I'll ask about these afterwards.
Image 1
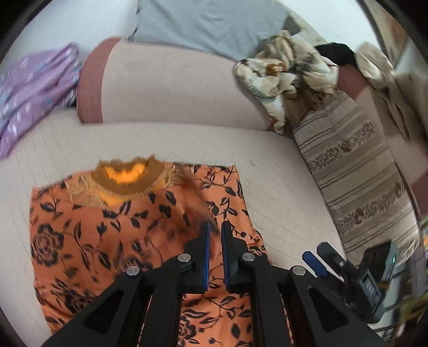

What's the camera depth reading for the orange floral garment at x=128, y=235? around 23.0cm
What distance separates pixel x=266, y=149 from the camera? around 55.9cm
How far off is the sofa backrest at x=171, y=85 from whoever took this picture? around 39.9cm
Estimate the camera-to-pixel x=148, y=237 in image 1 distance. around 24.3cm
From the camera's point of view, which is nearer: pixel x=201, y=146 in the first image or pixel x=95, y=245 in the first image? pixel x=95, y=245 in the first image
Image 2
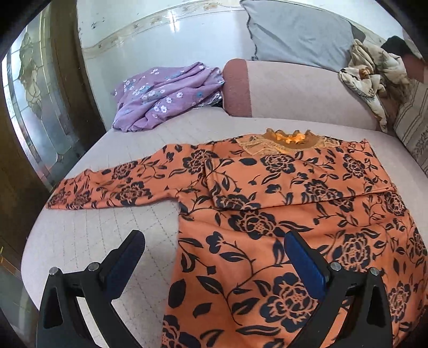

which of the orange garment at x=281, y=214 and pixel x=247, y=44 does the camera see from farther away pixel x=247, y=44
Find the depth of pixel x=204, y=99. around 58.4cm
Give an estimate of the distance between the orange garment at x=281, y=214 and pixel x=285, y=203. around 1.8cm
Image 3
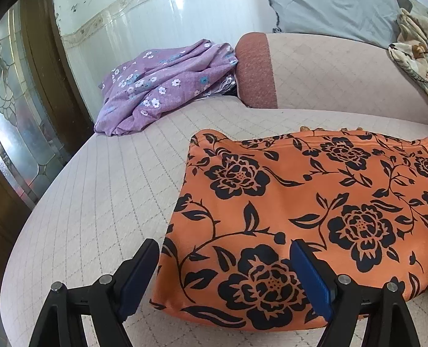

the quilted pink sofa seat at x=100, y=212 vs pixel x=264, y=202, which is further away the quilted pink sofa seat at x=100, y=212
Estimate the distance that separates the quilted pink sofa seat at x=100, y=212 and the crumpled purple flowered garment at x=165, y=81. around 36.7cm
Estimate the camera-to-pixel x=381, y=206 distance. around 13.9cm
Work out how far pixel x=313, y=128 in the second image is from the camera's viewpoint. around 44.7cm
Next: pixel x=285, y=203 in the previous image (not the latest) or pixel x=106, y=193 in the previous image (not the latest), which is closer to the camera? pixel x=285, y=203 in the previous image (not the latest)
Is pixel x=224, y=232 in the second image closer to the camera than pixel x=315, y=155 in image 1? yes
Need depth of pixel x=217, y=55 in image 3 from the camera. around 47.0cm
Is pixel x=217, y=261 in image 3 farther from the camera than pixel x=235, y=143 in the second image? no
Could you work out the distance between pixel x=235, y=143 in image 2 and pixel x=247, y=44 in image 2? around 64.9cm
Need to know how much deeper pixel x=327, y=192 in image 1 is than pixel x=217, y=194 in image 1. around 17.7cm
